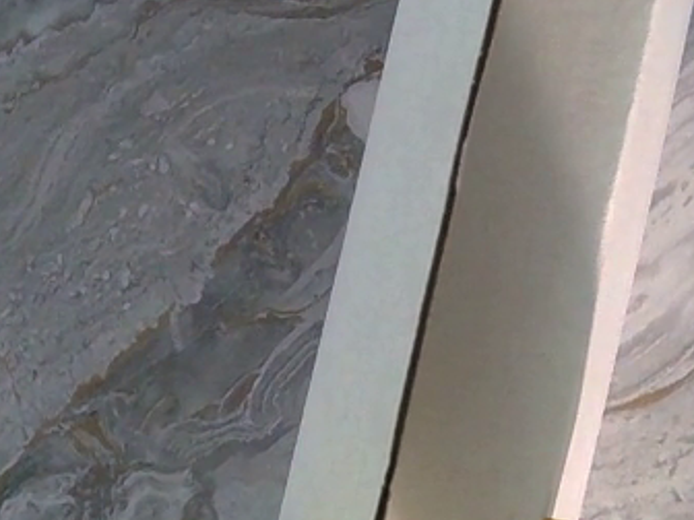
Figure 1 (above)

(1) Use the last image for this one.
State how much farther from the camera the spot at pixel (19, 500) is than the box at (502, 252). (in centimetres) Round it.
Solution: 18
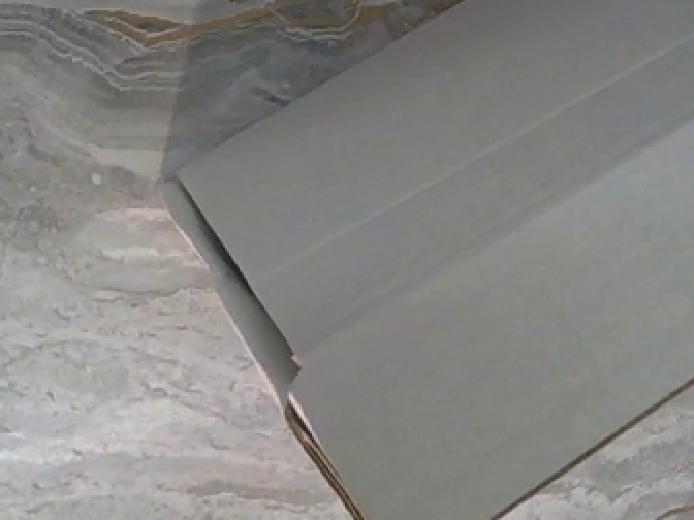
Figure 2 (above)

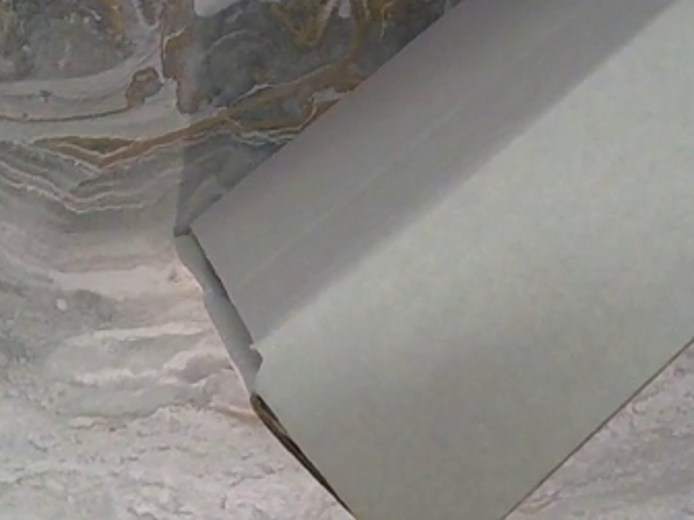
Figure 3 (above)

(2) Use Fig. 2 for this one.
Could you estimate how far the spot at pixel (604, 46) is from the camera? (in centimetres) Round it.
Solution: 14
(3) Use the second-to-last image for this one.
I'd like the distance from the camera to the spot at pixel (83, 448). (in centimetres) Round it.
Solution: 22
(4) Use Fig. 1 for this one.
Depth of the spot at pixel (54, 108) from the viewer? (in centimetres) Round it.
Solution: 28
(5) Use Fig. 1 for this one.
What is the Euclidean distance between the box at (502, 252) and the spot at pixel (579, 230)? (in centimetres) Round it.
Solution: 1
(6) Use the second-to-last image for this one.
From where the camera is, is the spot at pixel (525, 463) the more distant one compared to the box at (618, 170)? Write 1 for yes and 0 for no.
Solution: 0
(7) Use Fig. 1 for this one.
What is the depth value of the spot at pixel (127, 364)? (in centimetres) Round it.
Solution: 26
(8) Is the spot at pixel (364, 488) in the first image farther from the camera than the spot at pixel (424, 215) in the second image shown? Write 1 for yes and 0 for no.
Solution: 0
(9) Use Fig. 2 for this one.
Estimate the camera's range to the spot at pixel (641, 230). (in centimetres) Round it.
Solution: 10
